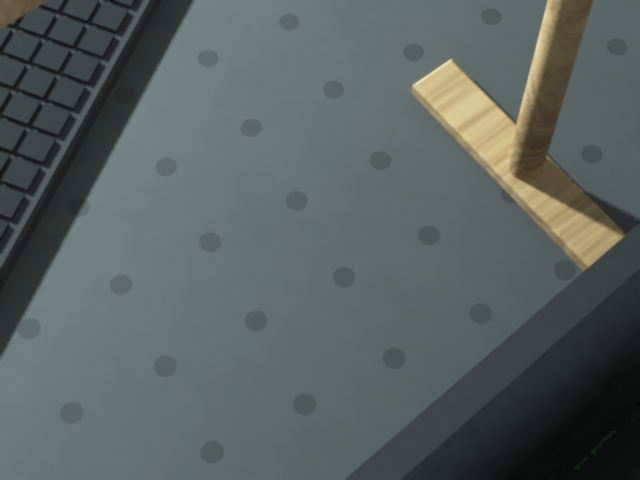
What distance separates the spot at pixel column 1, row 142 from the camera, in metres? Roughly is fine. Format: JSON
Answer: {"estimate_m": 0.83}
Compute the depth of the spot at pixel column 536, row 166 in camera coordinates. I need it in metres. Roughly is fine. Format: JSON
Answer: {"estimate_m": 0.81}
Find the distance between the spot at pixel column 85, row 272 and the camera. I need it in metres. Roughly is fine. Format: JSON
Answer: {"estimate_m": 0.81}
